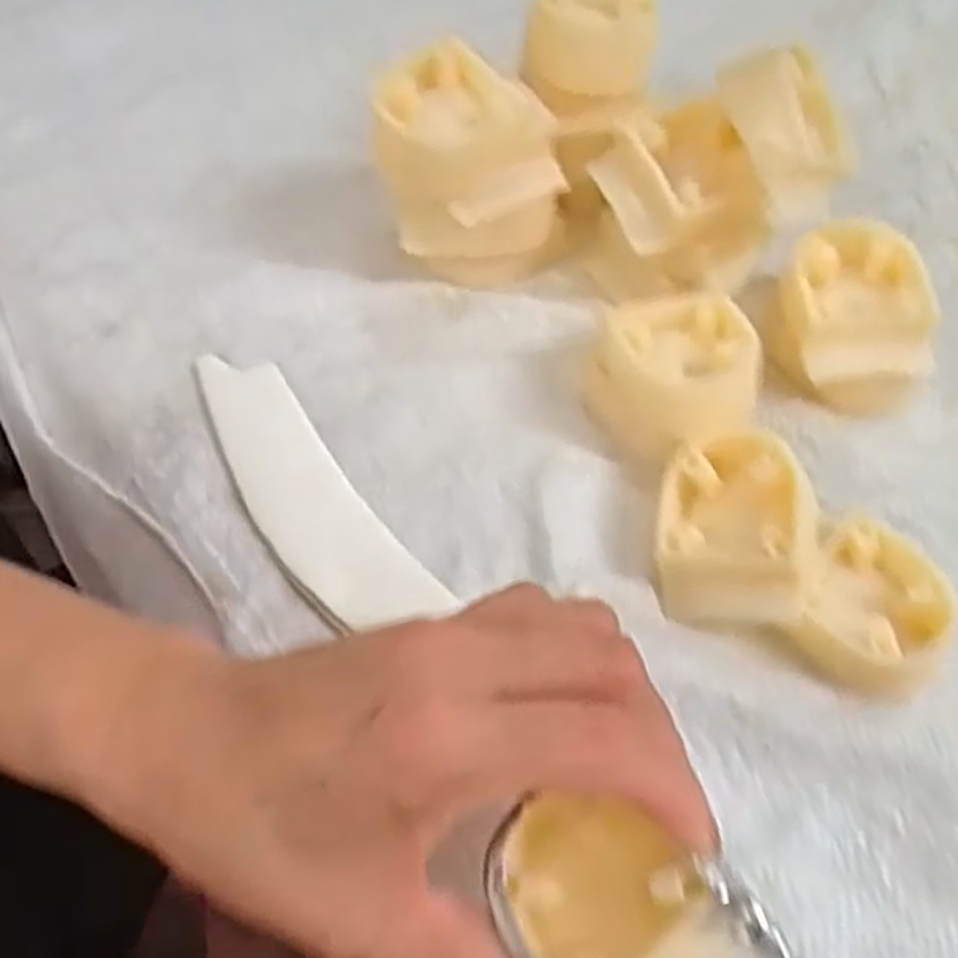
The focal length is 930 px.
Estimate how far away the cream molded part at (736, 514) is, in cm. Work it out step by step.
Opposite edges: (749, 428), (747, 624)
True span: about 6.4 cm
Apparent span = sqrt((749 - 747)^2 + (624 - 428)^2) = 196 px
Distance = focal length * true span / apparent span = 930 * 6.4 / 196 = 30.4 cm
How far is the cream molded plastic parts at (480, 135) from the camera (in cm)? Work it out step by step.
Opposite edges: (455, 39), (455, 257)
True span: about 8.3 cm
Apparent span = 257 - 39 = 218 px
Distance = focal length * true span / apparent span = 930 * 8.3 / 218 = 35.4 cm
